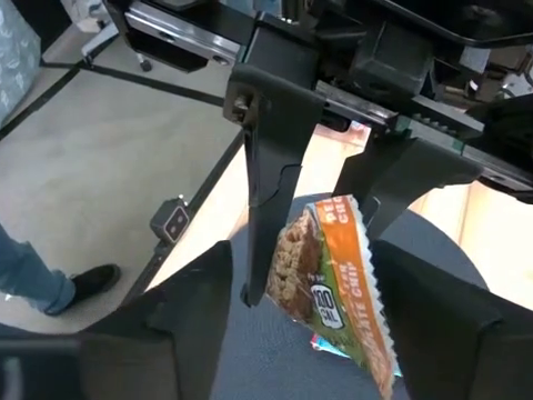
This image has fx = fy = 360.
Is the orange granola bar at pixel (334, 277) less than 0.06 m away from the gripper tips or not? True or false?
True
